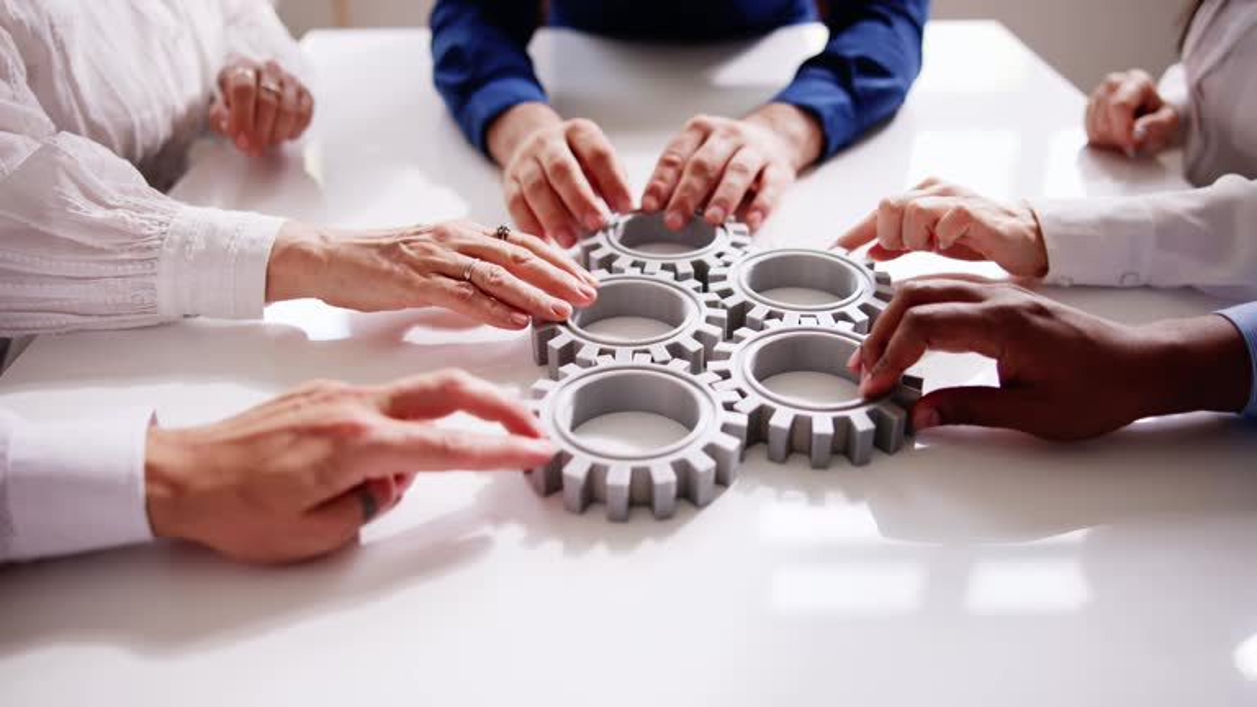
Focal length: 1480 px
the gray plastic gear located at (637, 468) how wide
Give it in centimetres. Leave out the unit.
Answer:
8.8
How far away does the gray plastic gear located at (637, 468) sit from the point where this was shot, in centimetres? Leave out the unit.
Answer:
65.7
